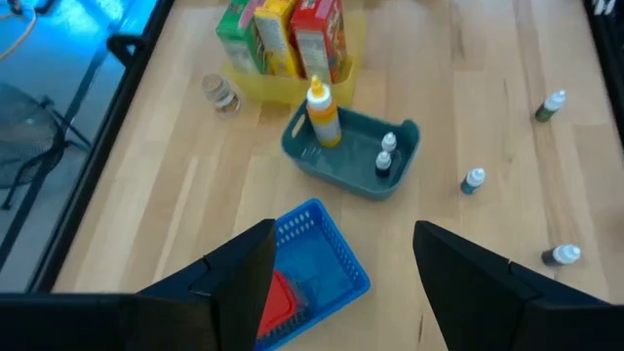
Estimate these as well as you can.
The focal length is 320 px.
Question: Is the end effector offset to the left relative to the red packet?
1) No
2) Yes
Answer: 1

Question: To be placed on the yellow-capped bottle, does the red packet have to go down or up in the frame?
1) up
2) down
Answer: 1

